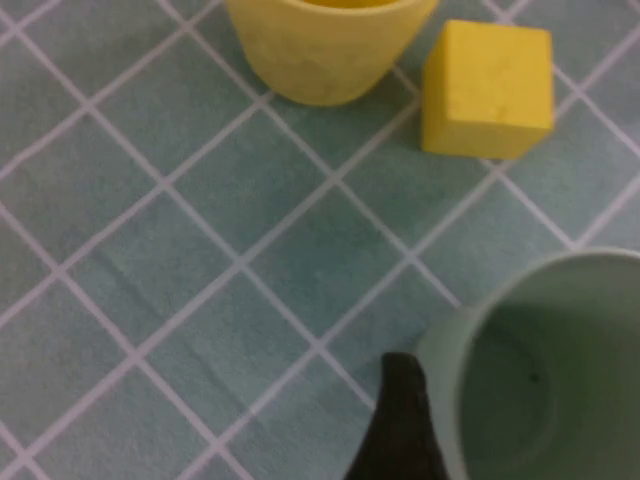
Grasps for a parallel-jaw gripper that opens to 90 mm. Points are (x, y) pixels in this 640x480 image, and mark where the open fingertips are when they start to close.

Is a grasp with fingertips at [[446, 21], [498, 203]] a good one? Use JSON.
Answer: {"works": true}

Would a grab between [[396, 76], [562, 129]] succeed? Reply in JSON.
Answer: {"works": false, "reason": "blocked"}

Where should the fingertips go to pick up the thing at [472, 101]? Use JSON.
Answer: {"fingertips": [[413, 32], [538, 187]]}

